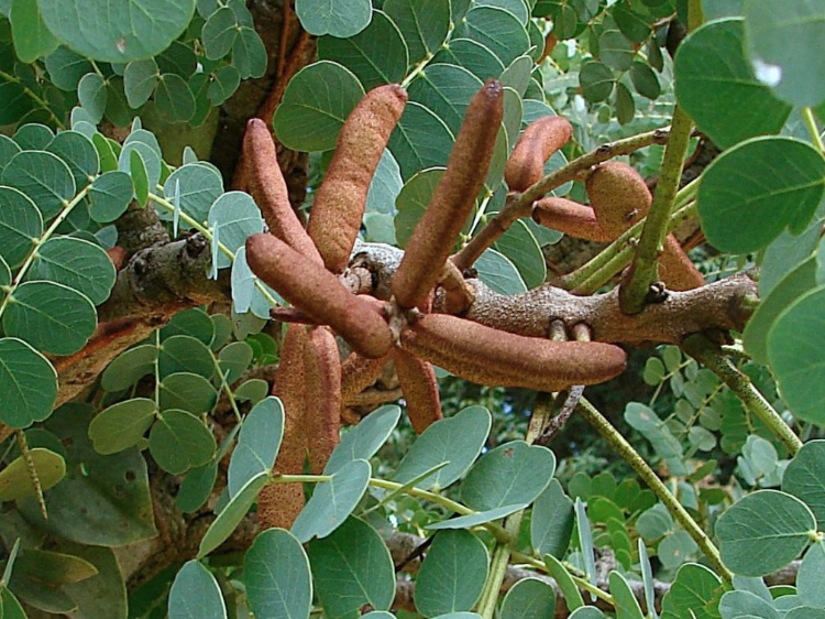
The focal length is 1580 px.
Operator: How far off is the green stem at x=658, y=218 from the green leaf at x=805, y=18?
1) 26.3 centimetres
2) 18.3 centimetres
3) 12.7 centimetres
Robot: 2) 18.3 centimetres
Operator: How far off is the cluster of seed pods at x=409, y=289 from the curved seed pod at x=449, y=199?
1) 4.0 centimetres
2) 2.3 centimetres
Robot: 1) 4.0 centimetres
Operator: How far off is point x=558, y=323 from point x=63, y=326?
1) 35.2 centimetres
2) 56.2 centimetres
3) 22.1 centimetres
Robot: 3) 22.1 centimetres
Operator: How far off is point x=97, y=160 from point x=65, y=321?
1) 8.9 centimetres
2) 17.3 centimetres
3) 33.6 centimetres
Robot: 1) 8.9 centimetres
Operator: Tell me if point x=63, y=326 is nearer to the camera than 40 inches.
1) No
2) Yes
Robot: 2) Yes
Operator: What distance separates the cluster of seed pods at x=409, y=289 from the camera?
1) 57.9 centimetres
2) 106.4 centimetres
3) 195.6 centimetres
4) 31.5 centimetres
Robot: 1) 57.9 centimetres
